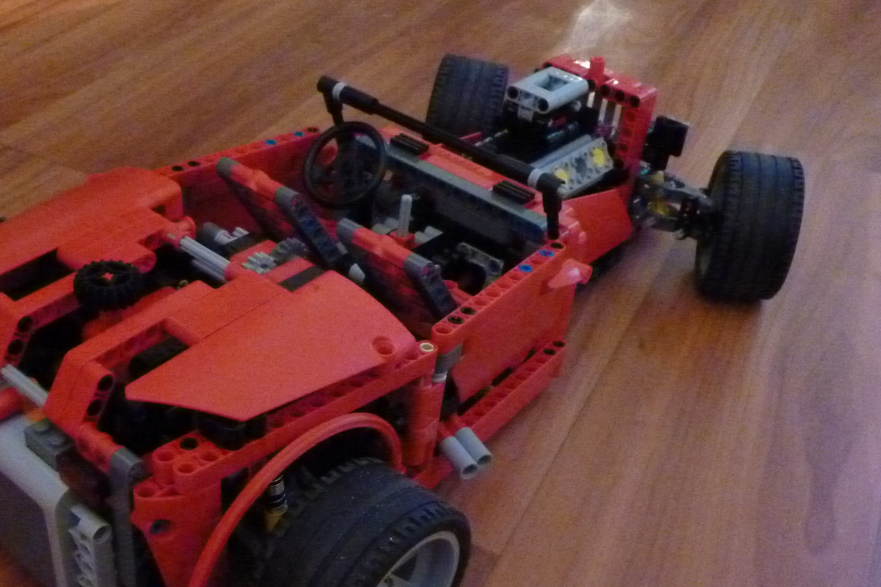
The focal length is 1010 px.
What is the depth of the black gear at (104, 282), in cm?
31.4
